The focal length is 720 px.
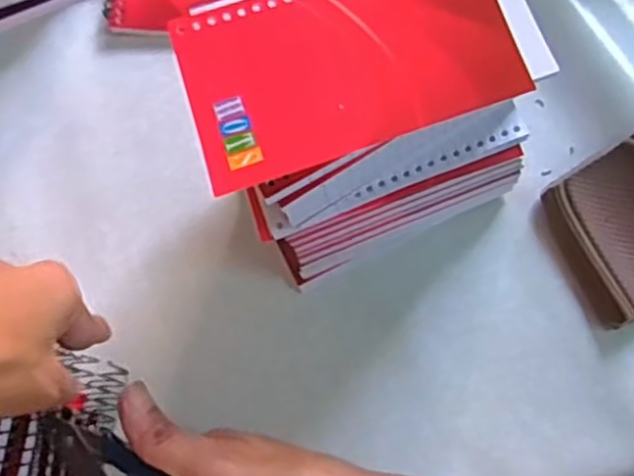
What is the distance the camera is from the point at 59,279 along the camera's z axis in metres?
0.323

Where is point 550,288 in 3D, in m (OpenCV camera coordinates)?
(0.132, 0.028, 0.388)

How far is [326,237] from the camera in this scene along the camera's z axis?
390 millimetres

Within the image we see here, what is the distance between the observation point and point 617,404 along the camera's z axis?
0.366 m

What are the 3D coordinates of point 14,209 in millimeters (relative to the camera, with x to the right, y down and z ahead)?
(-169, -16, 471)

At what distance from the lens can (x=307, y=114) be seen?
289mm

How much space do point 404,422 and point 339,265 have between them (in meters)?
0.095

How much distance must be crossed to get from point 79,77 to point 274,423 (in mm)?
241

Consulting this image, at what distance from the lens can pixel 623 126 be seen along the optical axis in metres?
0.399

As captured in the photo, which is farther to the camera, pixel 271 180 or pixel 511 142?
pixel 511 142

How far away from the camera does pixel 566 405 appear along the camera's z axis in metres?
0.372

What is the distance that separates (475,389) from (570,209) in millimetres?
115

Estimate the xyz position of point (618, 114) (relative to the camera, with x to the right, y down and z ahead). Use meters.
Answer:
(0.179, -0.074, 0.402)

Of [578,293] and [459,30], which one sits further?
[578,293]

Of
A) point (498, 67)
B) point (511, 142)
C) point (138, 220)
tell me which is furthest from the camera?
point (138, 220)

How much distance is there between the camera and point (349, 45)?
294 mm

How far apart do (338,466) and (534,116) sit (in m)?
0.237

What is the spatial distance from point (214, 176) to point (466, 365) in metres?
0.184

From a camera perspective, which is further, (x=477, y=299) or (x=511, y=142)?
(x=477, y=299)

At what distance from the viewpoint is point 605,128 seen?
404 millimetres

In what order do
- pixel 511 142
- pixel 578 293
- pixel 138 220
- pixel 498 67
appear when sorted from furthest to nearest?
pixel 138 220, pixel 578 293, pixel 511 142, pixel 498 67

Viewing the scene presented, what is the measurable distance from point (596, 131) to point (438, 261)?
0.403 ft

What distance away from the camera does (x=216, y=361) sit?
0.418 m
